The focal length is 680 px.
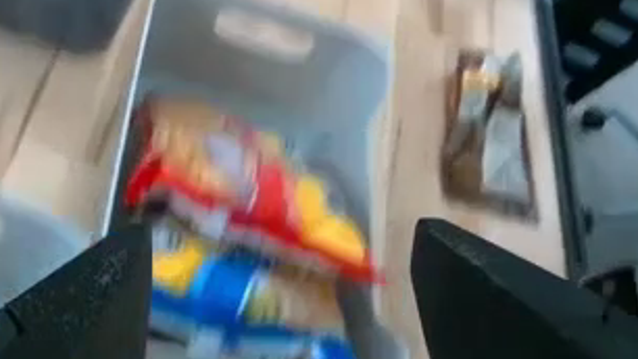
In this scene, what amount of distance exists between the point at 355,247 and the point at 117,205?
3.94 inches

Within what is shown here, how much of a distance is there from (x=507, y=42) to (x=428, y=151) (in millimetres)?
164

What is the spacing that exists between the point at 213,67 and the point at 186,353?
0.622ft

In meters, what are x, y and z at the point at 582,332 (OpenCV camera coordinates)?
(0.026, 0.015, 0.073)

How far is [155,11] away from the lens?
0.347 metres

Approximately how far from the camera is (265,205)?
279 mm

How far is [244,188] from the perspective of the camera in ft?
0.912

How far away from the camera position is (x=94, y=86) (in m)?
0.376

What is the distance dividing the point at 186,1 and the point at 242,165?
0.118m

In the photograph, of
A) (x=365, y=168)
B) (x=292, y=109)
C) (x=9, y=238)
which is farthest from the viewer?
(x=292, y=109)

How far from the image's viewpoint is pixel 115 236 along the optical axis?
96mm

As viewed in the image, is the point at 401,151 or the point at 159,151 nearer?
the point at 159,151

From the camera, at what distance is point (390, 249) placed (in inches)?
16.79

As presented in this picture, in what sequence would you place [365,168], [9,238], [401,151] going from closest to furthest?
[9,238]
[365,168]
[401,151]

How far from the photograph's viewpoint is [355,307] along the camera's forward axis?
33.5 cm

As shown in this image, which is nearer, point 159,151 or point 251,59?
point 159,151

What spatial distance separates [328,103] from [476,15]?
0.794 feet

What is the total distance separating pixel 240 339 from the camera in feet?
0.845

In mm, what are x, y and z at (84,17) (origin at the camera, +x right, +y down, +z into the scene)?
(-127, -87, 348)

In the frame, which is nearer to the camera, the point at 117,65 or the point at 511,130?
the point at 117,65

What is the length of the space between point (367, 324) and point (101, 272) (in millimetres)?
254

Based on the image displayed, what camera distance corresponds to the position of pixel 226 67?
39.0 cm

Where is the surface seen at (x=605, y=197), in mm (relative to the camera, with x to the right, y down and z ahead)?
(755, 43, 1931)
